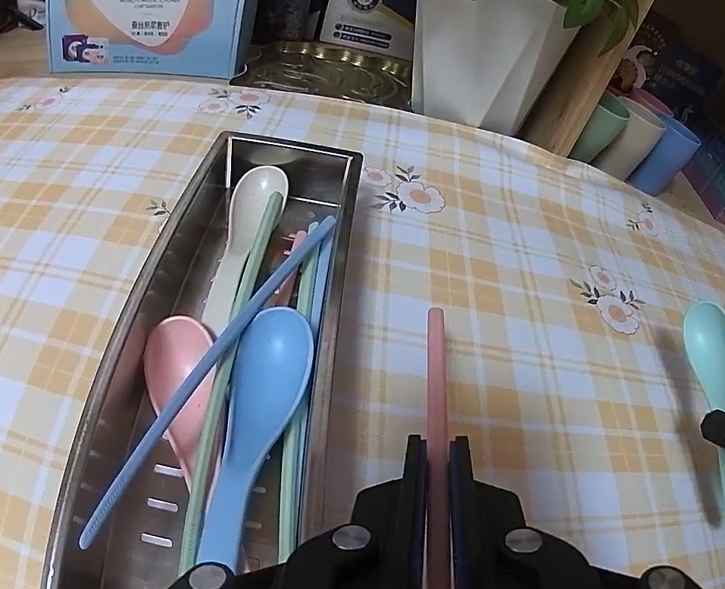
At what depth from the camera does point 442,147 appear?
1.326ft

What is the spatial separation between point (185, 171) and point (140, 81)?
18.8 cm

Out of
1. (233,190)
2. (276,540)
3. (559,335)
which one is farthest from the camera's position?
(233,190)

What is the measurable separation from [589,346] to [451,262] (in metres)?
0.110

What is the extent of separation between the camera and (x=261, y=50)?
541 mm

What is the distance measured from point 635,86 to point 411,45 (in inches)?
13.10

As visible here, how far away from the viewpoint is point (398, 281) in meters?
0.287

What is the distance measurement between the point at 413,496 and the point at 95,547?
0.447ft

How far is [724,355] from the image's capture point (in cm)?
22.4

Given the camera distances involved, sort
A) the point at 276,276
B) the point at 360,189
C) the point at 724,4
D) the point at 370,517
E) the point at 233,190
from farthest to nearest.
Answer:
the point at 724,4 → the point at 360,189 → the point at 233,190 → the point at 276,276 → the point at 370,517

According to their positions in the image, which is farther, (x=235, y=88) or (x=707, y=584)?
(x=235, y=88)

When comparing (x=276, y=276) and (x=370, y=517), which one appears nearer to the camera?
(x=370, y=517)

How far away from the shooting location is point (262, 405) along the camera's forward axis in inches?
7.56

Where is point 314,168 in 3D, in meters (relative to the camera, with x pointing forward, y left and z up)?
(0.302, 0.034, 0.083)

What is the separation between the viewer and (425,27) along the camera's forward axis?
397 millimetres

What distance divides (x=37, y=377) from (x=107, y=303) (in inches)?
2.29

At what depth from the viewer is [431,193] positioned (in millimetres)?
359

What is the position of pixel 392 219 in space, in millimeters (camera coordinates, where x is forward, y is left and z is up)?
(326, -21, 53)

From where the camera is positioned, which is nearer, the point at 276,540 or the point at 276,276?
the point at 276,540

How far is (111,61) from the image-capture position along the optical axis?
0.461 metres

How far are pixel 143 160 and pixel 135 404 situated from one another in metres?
0.209

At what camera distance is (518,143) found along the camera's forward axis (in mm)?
432

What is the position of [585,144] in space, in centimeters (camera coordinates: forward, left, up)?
(45.0, -23.7, 16.9)
